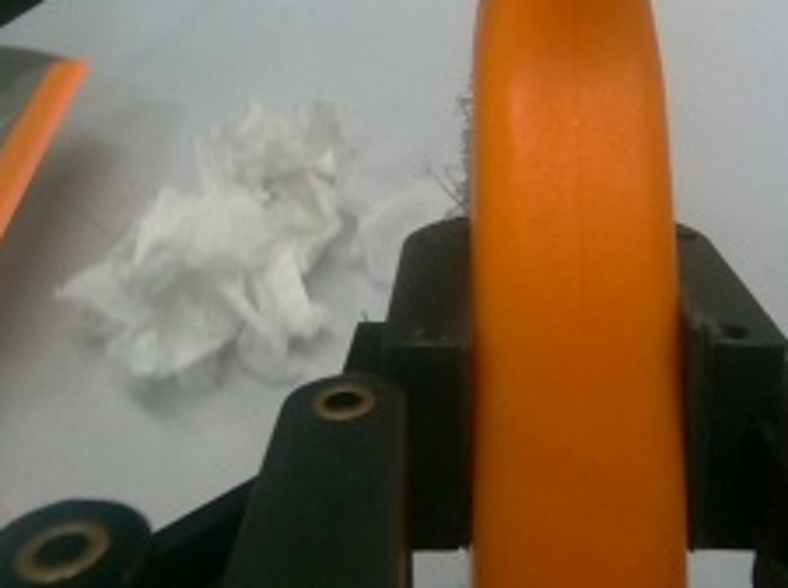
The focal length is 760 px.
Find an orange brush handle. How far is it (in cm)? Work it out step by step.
Position in the image: (579, 428)
Endpoints: (478, 238), (674, 238)
Apparent size = 674 - 478 = 196 px
Physical size ≈ 2.2 cm
Distance from the camera = focal length · physical size / apparent size = 760 · 2.2 / 196 = 8.5 cm
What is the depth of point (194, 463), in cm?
23.9
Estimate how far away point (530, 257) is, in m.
0.08
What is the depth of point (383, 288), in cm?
27.0
